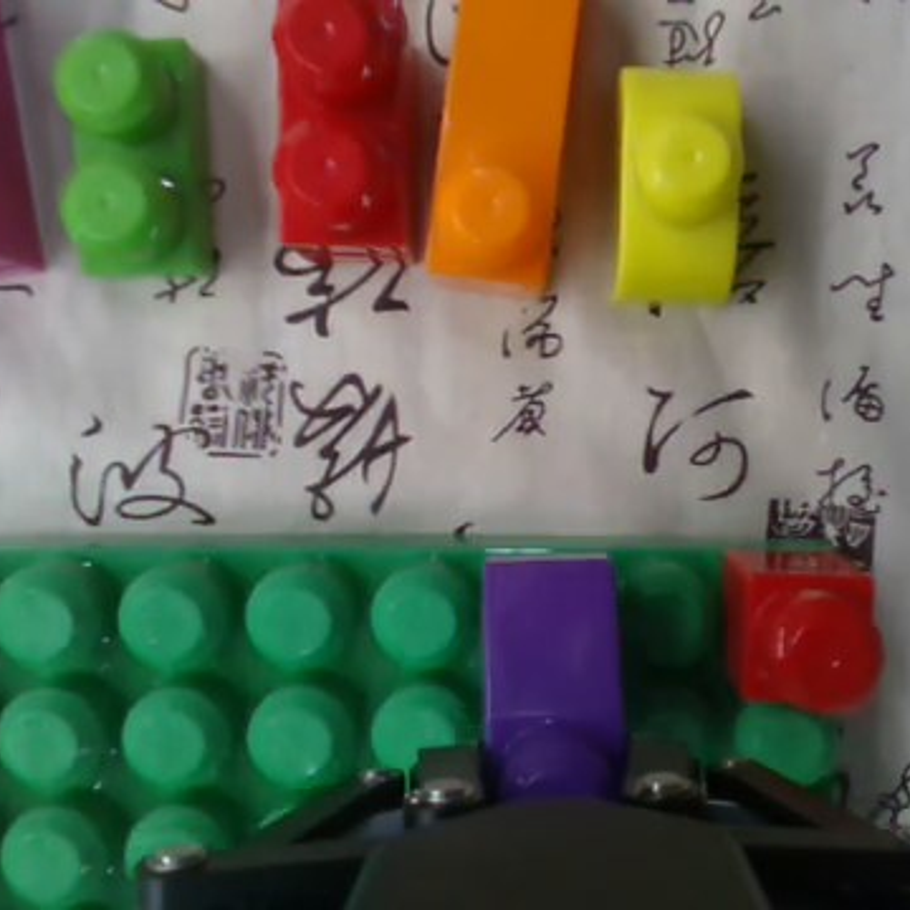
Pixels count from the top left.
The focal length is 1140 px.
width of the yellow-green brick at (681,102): 3.0 cm
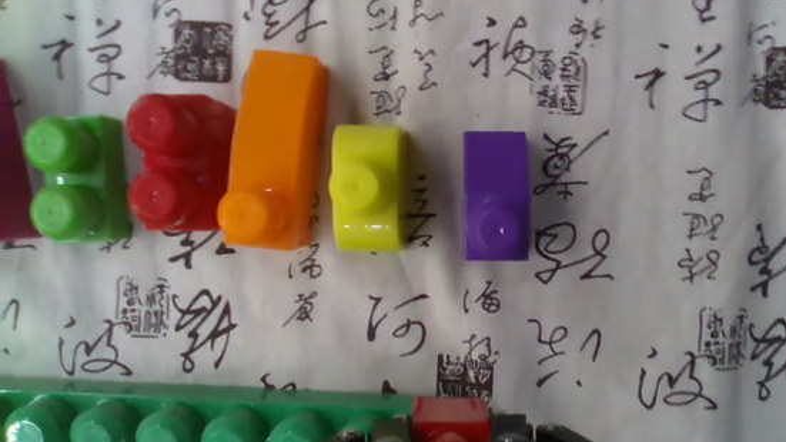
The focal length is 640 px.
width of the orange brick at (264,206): 4.0 cm
